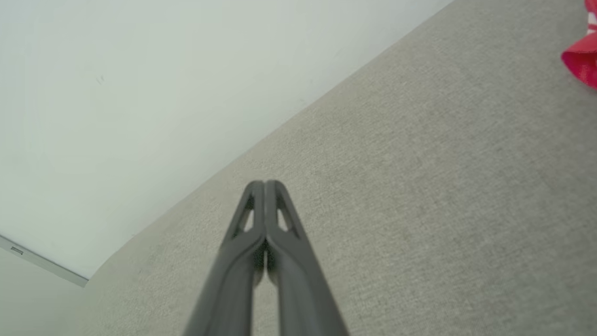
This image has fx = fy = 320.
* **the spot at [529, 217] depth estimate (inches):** 7
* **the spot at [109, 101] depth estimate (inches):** 25
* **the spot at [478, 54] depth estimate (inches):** 12
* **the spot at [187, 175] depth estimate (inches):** 30
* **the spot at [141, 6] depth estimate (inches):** 21
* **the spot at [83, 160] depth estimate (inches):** 29
